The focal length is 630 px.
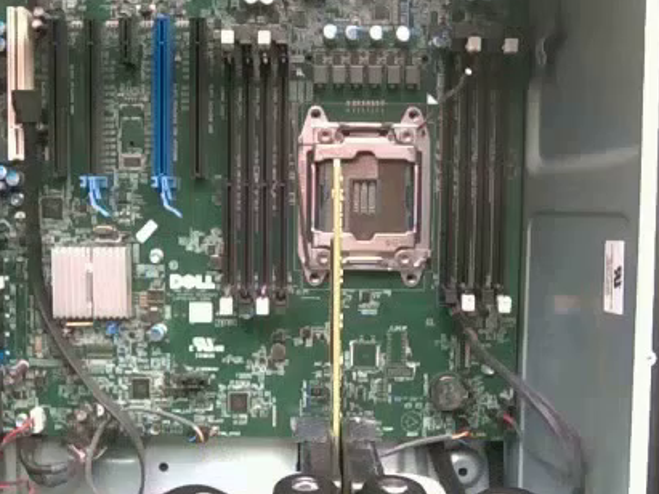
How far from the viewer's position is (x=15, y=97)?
336 mm

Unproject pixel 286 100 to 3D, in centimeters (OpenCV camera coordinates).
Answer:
(-2.5, -8.4, 36.0)

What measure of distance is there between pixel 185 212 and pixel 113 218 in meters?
0.042

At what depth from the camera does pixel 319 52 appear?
0.358 m

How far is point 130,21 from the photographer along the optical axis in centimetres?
35.0

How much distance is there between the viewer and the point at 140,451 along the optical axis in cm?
35.6

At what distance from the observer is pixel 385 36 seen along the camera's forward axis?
1.176 feet

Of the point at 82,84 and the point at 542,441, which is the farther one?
the point at 542,441

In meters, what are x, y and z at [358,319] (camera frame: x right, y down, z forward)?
(0.016, 0.042, 0.368)

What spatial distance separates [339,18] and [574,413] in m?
0.254

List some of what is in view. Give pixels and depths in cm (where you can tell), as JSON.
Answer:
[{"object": "ram", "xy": [337, 327]}, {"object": "board", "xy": [202, 327], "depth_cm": 36.5}, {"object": "socket", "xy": [385, 191], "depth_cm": 36.3}]

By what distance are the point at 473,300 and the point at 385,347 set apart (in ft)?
0.188

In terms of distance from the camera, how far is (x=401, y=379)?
0.371 metres

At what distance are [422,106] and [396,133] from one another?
2.1cm

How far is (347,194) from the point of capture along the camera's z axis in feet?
1.187

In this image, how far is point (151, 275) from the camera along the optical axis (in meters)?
0.362
